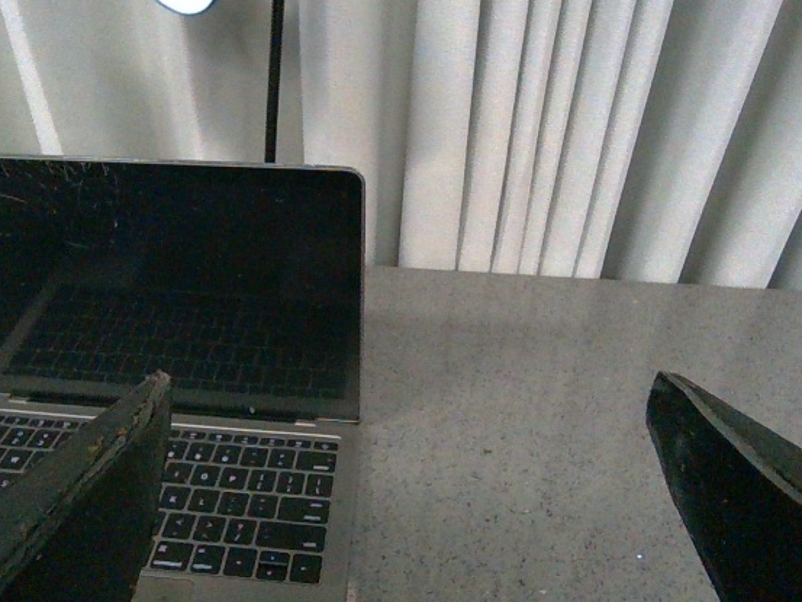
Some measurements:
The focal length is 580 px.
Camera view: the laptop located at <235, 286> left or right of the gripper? left
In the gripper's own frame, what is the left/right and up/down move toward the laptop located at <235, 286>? left 81 millimeters and down 119 millimeters
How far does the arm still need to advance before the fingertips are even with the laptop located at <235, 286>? roughly 220 millimeters
